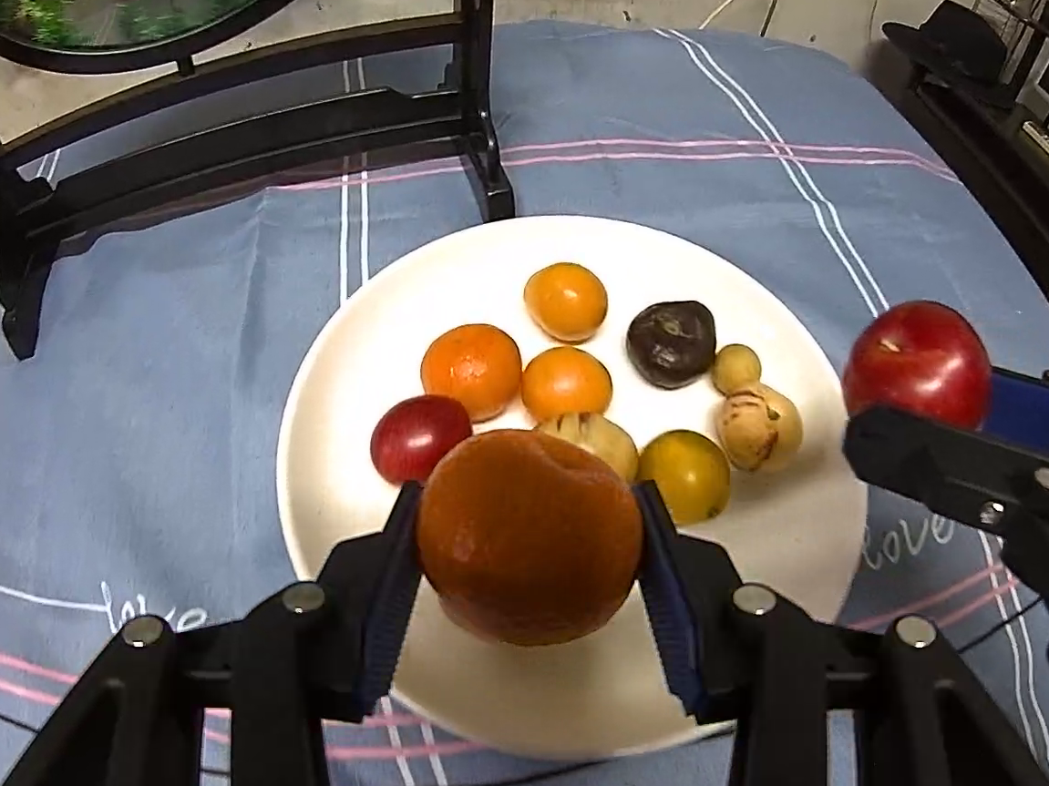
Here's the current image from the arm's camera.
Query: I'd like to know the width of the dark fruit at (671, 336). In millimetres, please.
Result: about 43 millimetres
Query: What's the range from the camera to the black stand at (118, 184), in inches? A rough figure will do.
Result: about 11 inches
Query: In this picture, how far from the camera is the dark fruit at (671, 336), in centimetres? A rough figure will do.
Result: about 26 centimetres
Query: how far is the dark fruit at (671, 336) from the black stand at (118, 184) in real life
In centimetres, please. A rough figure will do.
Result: about 35 centimetres
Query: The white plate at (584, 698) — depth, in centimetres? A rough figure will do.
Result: about 18 centimetres
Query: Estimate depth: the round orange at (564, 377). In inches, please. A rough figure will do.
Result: about 9 inches
